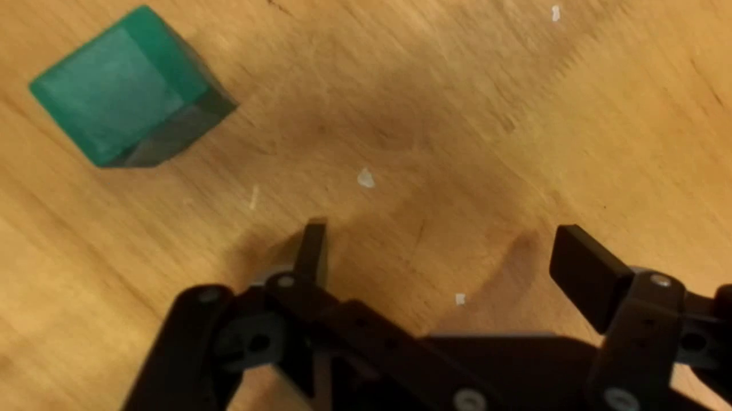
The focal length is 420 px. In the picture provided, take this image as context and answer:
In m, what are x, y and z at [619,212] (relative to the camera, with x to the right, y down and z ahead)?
(0.109, 0.002, 0.182)

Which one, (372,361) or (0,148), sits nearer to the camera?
(372,361)

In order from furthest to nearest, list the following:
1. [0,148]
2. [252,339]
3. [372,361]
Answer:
[0,148]
[252,339]
[372,361]

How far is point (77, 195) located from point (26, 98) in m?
0.038

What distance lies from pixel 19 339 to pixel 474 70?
0.665 feet

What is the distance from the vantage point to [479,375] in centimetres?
8.1

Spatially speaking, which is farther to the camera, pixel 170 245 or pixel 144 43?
pixel 170 245

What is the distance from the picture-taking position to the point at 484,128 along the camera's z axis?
172 millimetres

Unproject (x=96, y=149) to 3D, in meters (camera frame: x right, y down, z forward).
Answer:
(-0.074, -0.016, 0.115)

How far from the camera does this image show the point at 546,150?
176mm

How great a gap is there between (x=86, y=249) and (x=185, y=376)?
10.6cm

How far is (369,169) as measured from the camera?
168 mm

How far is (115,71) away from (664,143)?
0.208 metres

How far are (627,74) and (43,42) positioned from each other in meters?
0.227

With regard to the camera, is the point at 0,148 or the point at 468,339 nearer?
the point at 468,339

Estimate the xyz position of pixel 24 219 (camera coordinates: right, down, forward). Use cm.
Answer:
(-12.6, 0.4, 15.4)

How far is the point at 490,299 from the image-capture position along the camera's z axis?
0.178m

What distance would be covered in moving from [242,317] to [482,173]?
4.39 inches

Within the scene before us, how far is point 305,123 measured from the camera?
163mm

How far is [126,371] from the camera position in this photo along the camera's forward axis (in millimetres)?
162

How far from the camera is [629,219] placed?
18.3 cm

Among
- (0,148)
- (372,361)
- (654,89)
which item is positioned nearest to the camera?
(372,361)

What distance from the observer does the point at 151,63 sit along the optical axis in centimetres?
11.4
